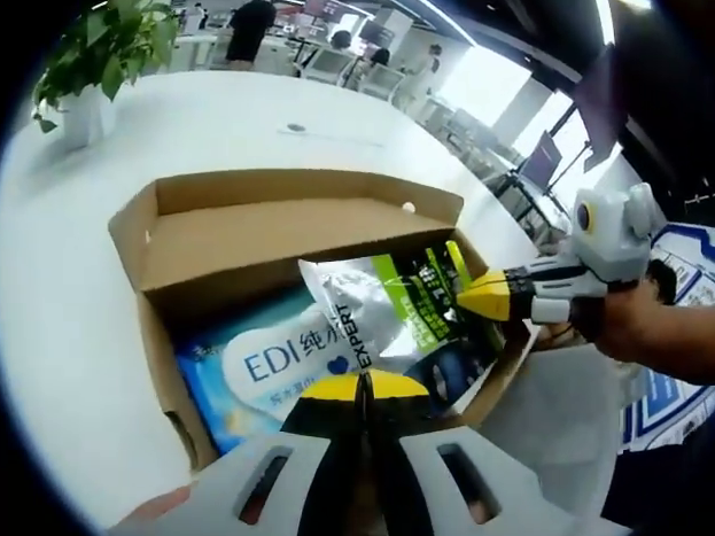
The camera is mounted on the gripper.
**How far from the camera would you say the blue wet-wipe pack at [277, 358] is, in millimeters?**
149

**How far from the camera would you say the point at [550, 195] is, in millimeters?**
1378

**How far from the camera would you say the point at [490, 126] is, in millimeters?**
3604

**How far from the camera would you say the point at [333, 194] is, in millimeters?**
318

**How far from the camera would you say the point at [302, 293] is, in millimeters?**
177

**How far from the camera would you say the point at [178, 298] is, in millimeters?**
109

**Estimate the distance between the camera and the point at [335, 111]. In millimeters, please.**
611

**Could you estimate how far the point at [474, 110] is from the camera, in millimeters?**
3652

